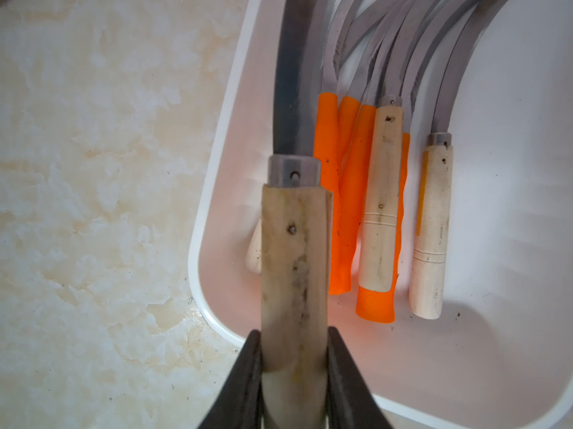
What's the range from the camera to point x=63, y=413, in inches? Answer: Approx. 11.1in
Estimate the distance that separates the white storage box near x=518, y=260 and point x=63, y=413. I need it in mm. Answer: Approx. 472mm
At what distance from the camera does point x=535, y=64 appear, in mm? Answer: Approx. 179mm
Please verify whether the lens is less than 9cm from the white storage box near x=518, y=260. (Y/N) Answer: N
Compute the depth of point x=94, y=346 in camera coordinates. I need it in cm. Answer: Approx. 27.0cm
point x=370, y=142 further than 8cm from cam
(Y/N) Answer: Y
